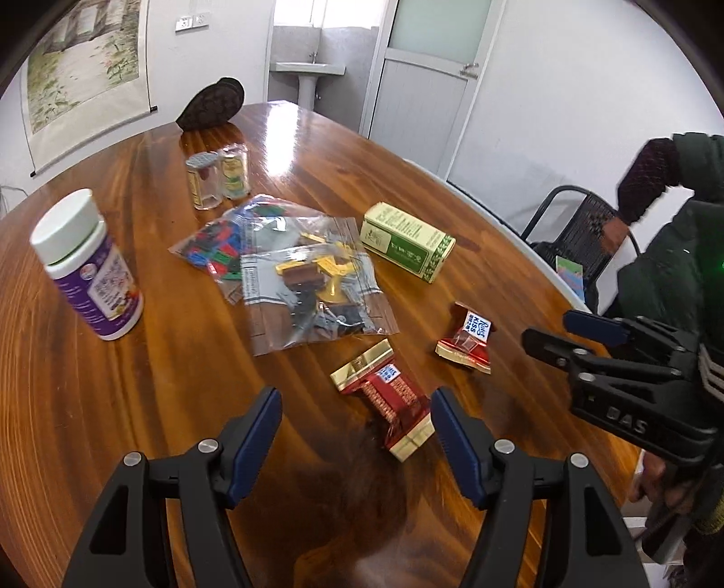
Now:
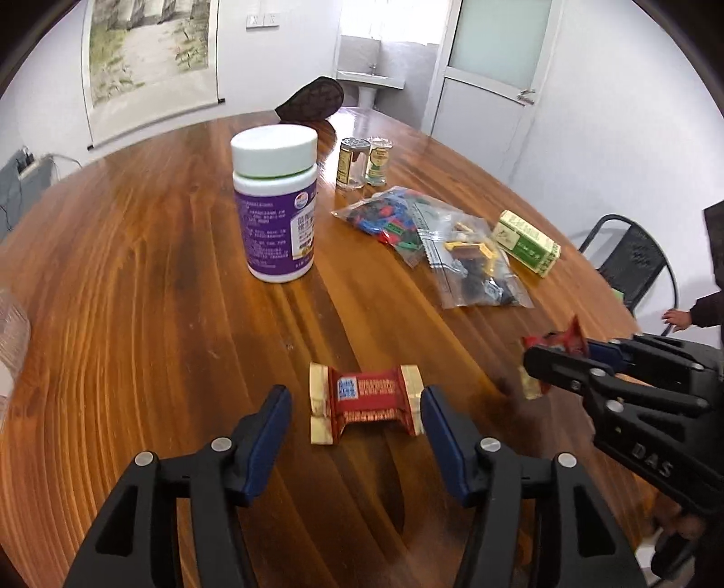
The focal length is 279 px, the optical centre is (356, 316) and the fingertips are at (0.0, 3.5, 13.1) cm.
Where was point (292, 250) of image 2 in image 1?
[105, 314]
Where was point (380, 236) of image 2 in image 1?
[206, 269]
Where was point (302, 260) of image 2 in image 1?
[120, 319]
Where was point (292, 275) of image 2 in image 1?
[119, 333]
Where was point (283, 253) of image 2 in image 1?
[99, 318]
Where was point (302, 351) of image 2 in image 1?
[122, 413]
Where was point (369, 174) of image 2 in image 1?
[227, 188]
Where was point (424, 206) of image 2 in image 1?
[271, 219]
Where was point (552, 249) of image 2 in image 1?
[438, 247]
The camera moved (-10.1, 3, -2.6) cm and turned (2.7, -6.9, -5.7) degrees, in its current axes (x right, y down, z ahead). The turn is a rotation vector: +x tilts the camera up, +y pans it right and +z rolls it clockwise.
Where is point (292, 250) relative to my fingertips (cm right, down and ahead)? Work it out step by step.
Same point in image 1: (105, 314)
Lens distortion: too large to triangulate
Depth by eye ≈ 16.5 cm
Right of the camera ≈ -3.9 cm
Down from the camera ≈ -4.0 cm
Offset = (right, down, depth) − fingertips = (-3.9, -4.0, 16.5) − (0.0, 3.5, 13.1) = (-3.9, -7.5, 3.4) cm
Would closing now pinch that exact spot? no
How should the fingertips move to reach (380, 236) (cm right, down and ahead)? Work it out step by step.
Same point in image 1: (206, 269)
Lens distortion: too large to triangulate
Depth by eye ≈ 21.9 cm
Right of the camera ≈ 1.9 cm
Down from the camera ≈ -6.5 cm
Offset = (right, down, depth) − fingertips = (1.9, -6.5, 21.9) − (0.0, 3.5, 13.1) = (1.9, -10.0, 8.8) cm
Would closing now pinch that exact spot? no
